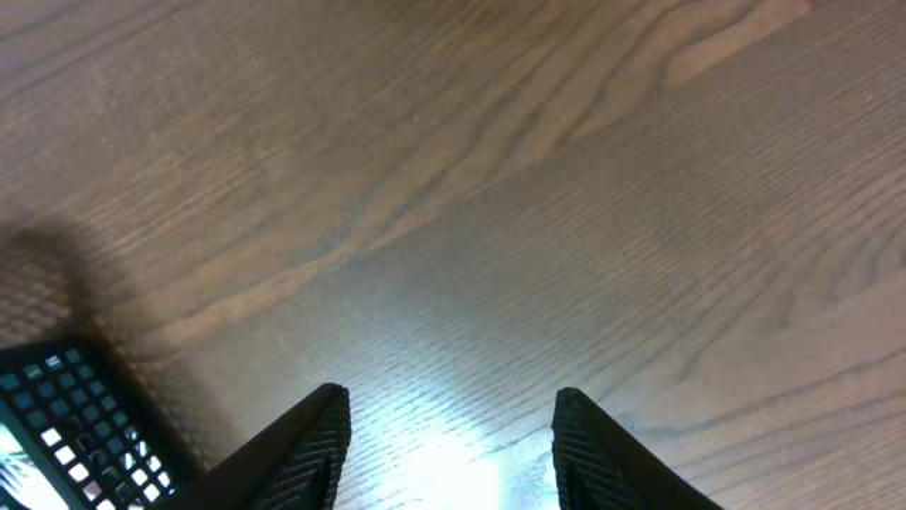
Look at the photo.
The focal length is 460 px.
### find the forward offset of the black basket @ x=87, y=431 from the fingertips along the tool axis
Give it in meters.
0.125 m

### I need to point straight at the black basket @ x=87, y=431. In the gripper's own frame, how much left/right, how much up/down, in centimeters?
left: 21.2 cm and down: 13.3 cm

